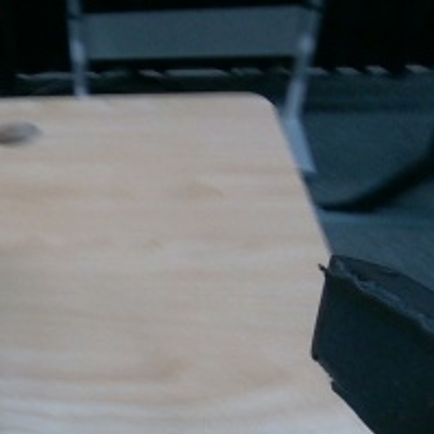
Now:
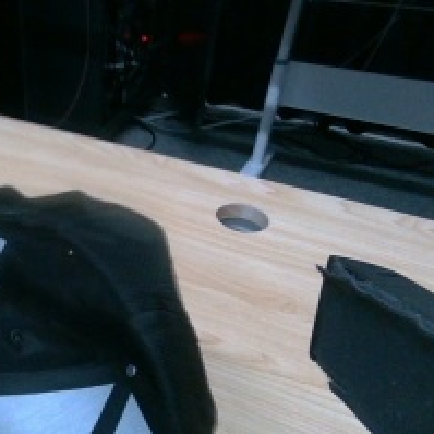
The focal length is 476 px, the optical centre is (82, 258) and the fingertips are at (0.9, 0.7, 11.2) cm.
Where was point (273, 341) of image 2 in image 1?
[41, 225]
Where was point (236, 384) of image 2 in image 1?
[10, 270]
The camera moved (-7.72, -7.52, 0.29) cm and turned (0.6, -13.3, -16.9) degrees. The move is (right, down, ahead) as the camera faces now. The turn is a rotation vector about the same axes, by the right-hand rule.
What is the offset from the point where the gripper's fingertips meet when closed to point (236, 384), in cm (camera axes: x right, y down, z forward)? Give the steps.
In image 1: (10, 270)
Lens distortion: small
Without the rotation = (10, 270) rotated by (-0.6, 13.3, 16.9) degrees = (118, 270)
Disparity in x = 118 - 236 = -118 px
Pixels from centre = 118 - 82 = 36 px
Depth = (focal length · move right - pixels from centre · move ahead) / disparity = (476 · (-7.72) - 36 · 0.29) / (-118) = (-3674.72 - 10.44) / (-118) = -3685.16 / (-118) = 31.2 cm
Right of the camera = (x - centre x) · depth / focal length = (236 - 82) · 31.2 / 476 = 10.1 cm
Down from the camera = (y - centre y) · depth / focal length = (384 - 258) · 31.2 / 476 = 8.3 cm
Offset = (right, down, depth) - fingertips = (10.1, 8.3, 31.2) - (0.9, 0.7, 11.2) = (9.2, 7.6, 20.0) cm
Between the fingers? no
